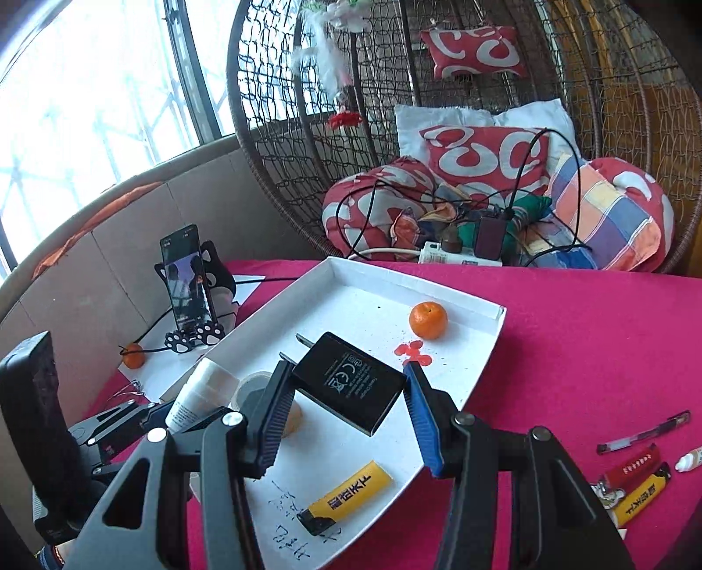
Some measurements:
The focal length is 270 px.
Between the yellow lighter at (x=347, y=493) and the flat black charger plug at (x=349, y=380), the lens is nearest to the flat black charger plug.
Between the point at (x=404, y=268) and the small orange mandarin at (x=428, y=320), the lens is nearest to the small orange mandarin at (x=428, y=320).
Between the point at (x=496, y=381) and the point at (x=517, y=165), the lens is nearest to the point at (x=496, y=381).
